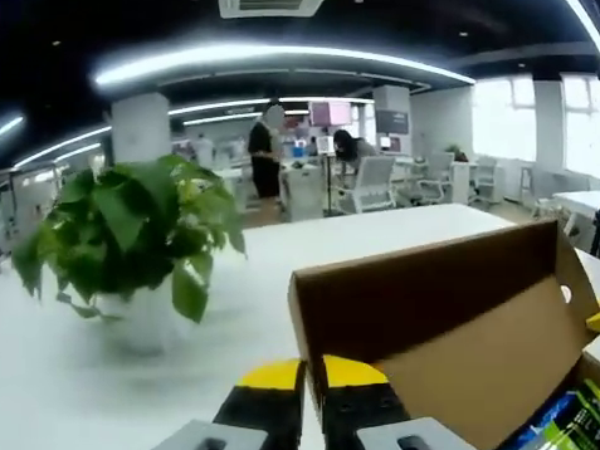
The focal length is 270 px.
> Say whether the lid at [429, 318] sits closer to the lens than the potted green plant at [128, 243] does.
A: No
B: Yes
B: Yes
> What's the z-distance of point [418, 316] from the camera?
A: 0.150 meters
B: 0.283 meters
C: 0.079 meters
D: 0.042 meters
A: 0.150 meters
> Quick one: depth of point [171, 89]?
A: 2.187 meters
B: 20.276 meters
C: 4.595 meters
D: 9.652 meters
C: 4.595 meters
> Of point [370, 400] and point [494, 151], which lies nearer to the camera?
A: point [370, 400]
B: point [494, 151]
A: point [370, 400]
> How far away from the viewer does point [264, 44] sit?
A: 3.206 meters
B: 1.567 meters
A: 3.206 meters
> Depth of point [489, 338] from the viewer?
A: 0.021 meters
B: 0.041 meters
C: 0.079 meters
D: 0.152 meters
D: 0.152 meters
